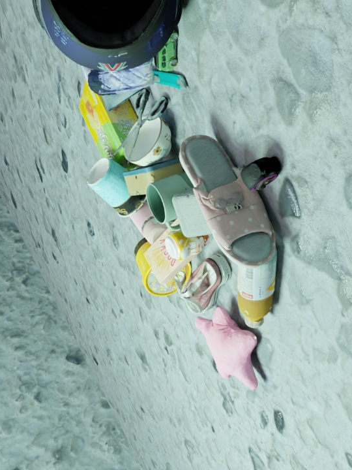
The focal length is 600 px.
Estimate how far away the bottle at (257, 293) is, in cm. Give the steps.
Opposite edges: (275, 249), (252, 327)
True size ≈ 14.9 cm
Size in pixels = √((275 - 252)² + (327 - 249)²) = 81 px
Distance = focal length · true size / size in pixels = 600 · 14.9 / 81 = 110.4 cm
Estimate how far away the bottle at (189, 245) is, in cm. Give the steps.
Opposite edges: (164, 240), (207, 240)
True size ≈ 8.8 cm
Size in pixels = 207 - 164 = 43 px
Distance = focal length · true size / size in pixels = 600 · 8.8 / 43 = 122.8 cm
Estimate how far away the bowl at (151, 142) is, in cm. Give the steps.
Opposite edges: (145, 119), (145, 166)
True size ≈ 9.9 cm
Size in pixels = 166 - 119 = 47 px
Distance = focal length · true size / size in pixels = 600 · 9.9 / 47 = 126.4 cm
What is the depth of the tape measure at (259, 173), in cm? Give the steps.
Opposite edges: (244, 183), (280, 161)
True size ≈ 6.8 cm
Size in pixels = √((280 - 244)² + (183 - 161)²) = 42 px
Distance = focal length · true size / size in pixels = 600 · 6.8 / 42 = 97.1 cm
